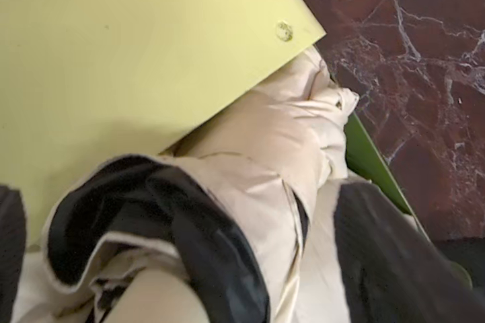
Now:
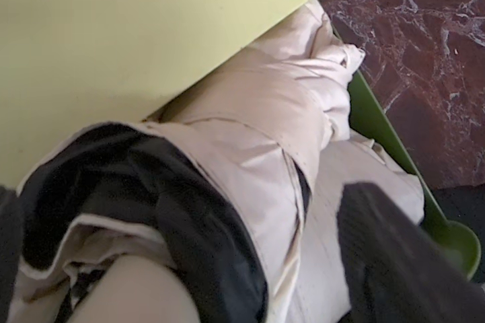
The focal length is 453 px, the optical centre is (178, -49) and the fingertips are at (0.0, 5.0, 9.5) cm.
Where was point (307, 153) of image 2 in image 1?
[305, 184]
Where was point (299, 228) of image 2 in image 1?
[299, 252]
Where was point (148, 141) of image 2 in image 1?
[164, 170]
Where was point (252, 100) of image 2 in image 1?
[255, 137]
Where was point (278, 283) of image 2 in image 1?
[280, 301]
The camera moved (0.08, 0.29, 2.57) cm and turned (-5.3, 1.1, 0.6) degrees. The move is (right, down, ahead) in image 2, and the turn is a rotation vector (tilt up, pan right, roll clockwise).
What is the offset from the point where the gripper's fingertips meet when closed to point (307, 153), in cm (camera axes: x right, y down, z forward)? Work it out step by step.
In image 1: (305, 184)
Lens distortion: small, but non-square pixels can throw off triangulation
Depth ≈ 15.3 cm
Right of the camera ≈ 4.4 cm
Down from the camera ≈ 6.4 cm
Offset = (right, down, depth) - fingertips = (4.4, 6.4, 15.3) - (0.0, 5.0, 9.5) = (4.4, 1.4, 5.8) cm
Is that point where the fingertips would close? no
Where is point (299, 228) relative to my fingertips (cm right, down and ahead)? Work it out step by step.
In image 1: (299, 252)
Lens distortion: small
With the camera's turn undone = (299, 252) rotated by (5.3, -1.1, -0.6) degrees = (286, 193)
Shift in y = 193 - 228 = -35 px
Pixels from centre = 193 - (-49) = 242 px
Depth = (focal length * move down - pixels from centre * move ahead) / shift = (453 * 0.29 - 242 * 2.57) / (-35) = (131.37 - 621.94) / (-35) = -490.57 / (-35) = 14.0 cm
Right of the camera ≈ 3.7 cm
Down from the camera ≈ 8.0 cm
Offset = (right, down, depth) - fingertips = (3.7, 8.0, 14.0) - (0.0, 5.0, 9.5) = (3.7, 3.0, 4.5) cm
Is that point where the fingertips would close? no
